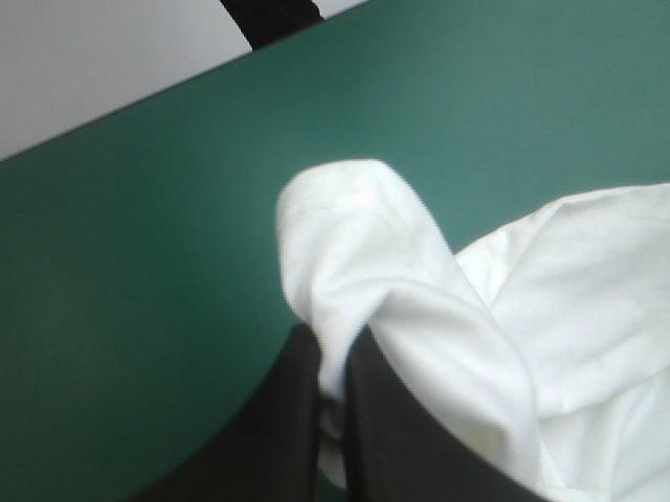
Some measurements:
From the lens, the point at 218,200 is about 33.7 centimeters away.
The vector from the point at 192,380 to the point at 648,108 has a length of 32.2 centimeters.
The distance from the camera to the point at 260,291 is 30.8 centimeters.
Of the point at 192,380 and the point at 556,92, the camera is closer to the point at 192,380.
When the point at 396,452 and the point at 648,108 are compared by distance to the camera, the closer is the point at 396,452.
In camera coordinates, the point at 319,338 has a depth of 10.4 centimeters.
